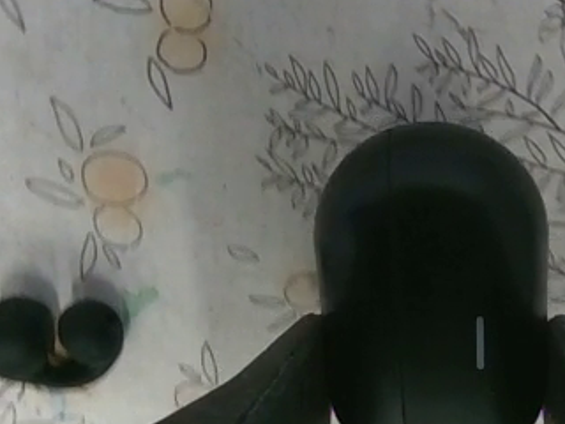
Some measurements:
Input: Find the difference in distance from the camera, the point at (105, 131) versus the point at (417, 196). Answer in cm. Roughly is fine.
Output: approximately 4 centimetres
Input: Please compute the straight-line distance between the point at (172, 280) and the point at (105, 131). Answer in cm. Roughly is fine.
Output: approximately 3 centimetres
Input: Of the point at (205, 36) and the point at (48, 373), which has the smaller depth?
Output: the point at (205, 36)
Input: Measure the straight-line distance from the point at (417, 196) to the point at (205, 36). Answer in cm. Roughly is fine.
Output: approximately 5 centimetres
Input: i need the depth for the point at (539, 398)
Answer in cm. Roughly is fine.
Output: approximately 13 centimetres
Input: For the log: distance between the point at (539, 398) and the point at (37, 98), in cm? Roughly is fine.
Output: approximately 11 centimetres
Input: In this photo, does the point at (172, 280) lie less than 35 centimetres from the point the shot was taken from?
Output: yes
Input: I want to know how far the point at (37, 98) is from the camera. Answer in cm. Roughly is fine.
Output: approximately 16 centimetres
